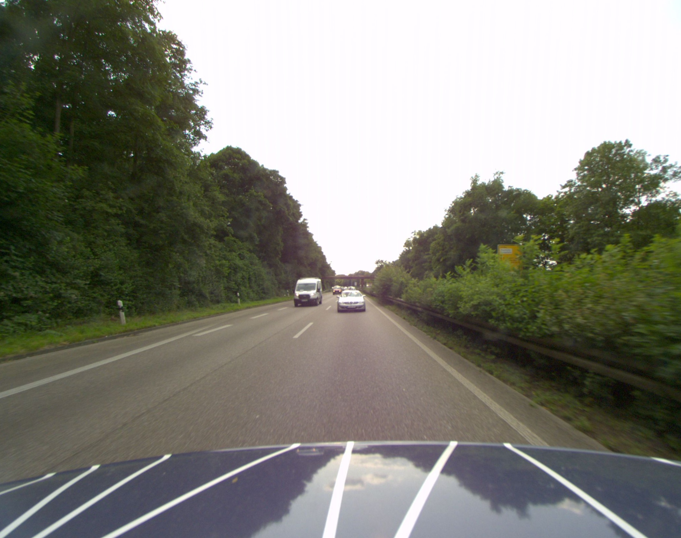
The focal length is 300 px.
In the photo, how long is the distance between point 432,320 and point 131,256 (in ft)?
50.8

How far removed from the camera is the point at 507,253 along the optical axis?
120 feet

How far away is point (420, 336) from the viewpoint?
965 cm

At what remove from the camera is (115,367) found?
702cm

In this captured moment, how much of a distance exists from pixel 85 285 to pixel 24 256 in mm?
2299

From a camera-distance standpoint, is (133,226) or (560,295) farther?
(133,226)

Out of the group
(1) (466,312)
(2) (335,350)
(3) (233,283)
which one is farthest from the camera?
(3) (233,283)

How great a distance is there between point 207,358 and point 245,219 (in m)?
34.1

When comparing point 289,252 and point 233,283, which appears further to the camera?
point 289,252

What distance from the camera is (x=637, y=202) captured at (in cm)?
2586

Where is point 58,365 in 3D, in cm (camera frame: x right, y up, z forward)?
(-671, -233, 740)

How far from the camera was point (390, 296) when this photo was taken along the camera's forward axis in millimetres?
23438

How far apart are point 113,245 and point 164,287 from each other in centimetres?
471

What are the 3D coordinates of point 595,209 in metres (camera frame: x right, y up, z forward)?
(23.00, 5.28, 26.99)

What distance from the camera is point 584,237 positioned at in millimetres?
27991

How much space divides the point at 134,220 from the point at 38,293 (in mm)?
7719

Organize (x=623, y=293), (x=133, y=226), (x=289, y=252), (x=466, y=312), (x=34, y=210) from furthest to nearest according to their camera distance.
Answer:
(x=289, y=252)
(x=133, y=226)
(x=34, y=210)
(x=466, y=312)
(x=623, y=293)

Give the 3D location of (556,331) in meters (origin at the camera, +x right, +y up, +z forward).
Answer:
(3.02, -0.87, 4.10)

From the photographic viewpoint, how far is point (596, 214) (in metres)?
30.6

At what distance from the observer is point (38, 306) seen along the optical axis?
35.5 feet

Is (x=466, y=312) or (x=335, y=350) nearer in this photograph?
(x=466, y=312)

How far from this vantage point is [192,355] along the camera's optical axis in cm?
811

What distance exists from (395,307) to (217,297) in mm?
14255
